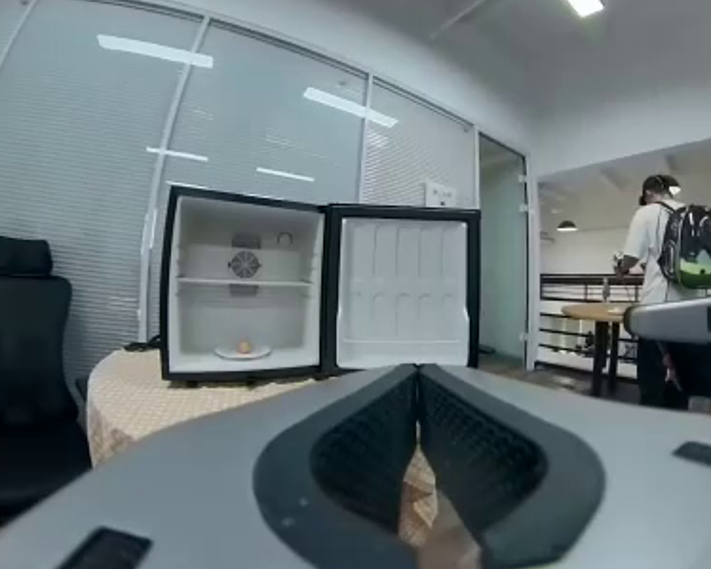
[request] Estimate the true distance between point (x=430, y=65) and point (x=400, y=90).
[reply] 0.50 m
[request] Pick the nearer of point (x=248, y=389) and point (x=611, y=117).
[reply] Point (x=248, y=389)
[request] What distance separates point (x=400, y=90) from the camera?
[reply] 1.78 m
[request] which is nearer, point (x=599, y=248) or point (x=430, y=65)
[reply] Point (x=430, y=65)
[request] What is the depth value of point (x=417, y=69)?
[reply] 1.83 m
[request] Range to point (x=455, y=130)?
[reply] 2.07 m
